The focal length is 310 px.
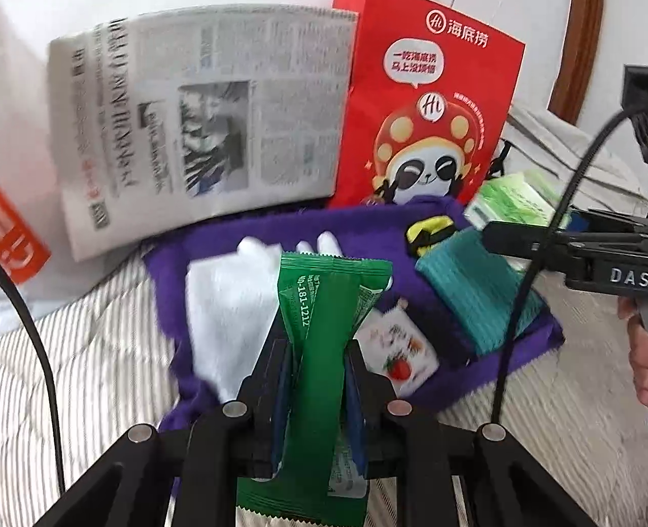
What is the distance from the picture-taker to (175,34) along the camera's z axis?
0.176m

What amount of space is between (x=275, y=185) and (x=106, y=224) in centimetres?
16.3

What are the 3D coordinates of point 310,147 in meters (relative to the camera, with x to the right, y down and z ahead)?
(-0.012, -0.113, 0.288)

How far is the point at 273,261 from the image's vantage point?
0.235 meters

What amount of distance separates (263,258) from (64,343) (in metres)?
0.207

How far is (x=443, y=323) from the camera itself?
274 millimetres

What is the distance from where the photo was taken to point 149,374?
8.12 inches

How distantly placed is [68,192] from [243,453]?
21.8cm

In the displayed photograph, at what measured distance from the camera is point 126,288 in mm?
262

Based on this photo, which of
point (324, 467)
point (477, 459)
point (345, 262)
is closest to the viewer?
point (477, 459)

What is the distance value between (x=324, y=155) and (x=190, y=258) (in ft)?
0.536

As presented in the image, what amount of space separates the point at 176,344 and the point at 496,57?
432 millimetres

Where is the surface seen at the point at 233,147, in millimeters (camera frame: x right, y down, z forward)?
(-80, -104, 257)

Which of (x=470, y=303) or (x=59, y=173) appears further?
(x=470, y=303)

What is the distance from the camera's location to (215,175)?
26.4cm

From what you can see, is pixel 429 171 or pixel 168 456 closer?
pixel 168 456

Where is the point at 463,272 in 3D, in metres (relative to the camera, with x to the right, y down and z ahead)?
(0.132, 0.008, 0.274)

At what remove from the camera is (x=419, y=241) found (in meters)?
0.321

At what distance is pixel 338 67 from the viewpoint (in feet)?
0.801

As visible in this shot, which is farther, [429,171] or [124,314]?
[429,171]

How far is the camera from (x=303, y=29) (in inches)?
8.32

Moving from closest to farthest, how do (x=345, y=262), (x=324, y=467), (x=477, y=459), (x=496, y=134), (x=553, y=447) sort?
(x=477, y=459)
(x=324, y=467)
(x=345, y=262)
(x=553, y=447)
(x=496, y=134)

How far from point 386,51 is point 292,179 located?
161mm
